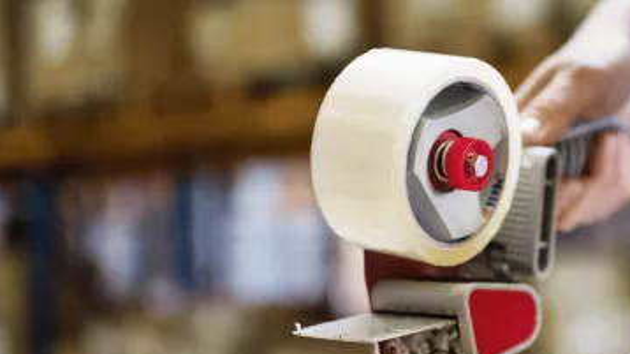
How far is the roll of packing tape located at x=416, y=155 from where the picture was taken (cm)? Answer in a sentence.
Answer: The distance from the camera to the roll of packing tape located at x=416, y=155 is 81.7 cm.
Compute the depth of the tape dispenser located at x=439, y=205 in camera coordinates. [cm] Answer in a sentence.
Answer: Relative to the camera, the tape dispenser located at x=439, y=205 sits at a depth of 83.7 cm.
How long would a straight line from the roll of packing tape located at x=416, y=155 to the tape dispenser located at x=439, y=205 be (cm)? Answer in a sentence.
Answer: In the real scene, the roll of packing tape located at x=416, y=155 and the tape dispenser located at x=439, y=205 are separated by 3.0 cm, point to point.
